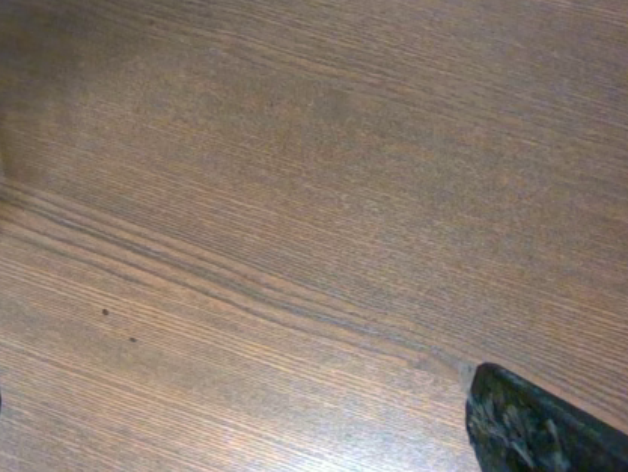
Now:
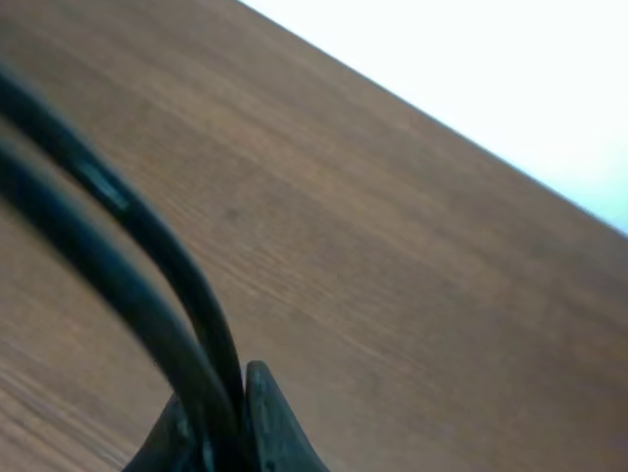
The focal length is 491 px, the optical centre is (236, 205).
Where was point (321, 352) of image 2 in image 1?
[271, 80]
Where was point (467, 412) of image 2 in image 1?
[455, 106]
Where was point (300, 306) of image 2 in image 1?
[239, 40]
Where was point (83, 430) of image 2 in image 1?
[42, 203]
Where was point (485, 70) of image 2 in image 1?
out of view
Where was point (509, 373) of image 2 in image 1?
[505, 54]
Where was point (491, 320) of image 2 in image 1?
[476, 1]
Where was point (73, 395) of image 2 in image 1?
[24, 175]
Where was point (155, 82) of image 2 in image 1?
out of view
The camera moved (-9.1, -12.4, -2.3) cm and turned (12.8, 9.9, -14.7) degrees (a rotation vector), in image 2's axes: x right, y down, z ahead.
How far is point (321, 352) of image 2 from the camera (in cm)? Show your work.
In image 1: (271, 80)
Lens distortion: small
Without the rotation = (271, 80) rotated by (-12.8, -9.9, 14.7) degrees = (203, 193)
Parallax in y = 193 - 352 = -159 px
Pixels from centre = 193 - 205 = -12 px
Depth = (focal length * move down - pixels from centre * move ahead) / parallax = (491 * (-12.4) - (-12) * (-2.3)) / (-159) = (-6088.4 - 27.6) / (-159) = -6116 / (-159) = 38.5 cm
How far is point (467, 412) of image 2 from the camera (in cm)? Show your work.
In image 1: (455, 106)
Lens distortion: small
Without the rotation = (455, 106) rotated by (-12.8, -9.9, 14.7) degrees = (362, 263)
Parallax in y = 263 - 412 = -149 px
Pixels from centre = 263 - 205 = 58 px
Depth = (focal length * move down - pixels from centre * move ahead) / parallax = (491 * (-12.4) - 58 * (-2.3)) / (-149) = (-6088.4 - (-133.4)) / (-149) = -5955 / (-149) = 40.0 cm
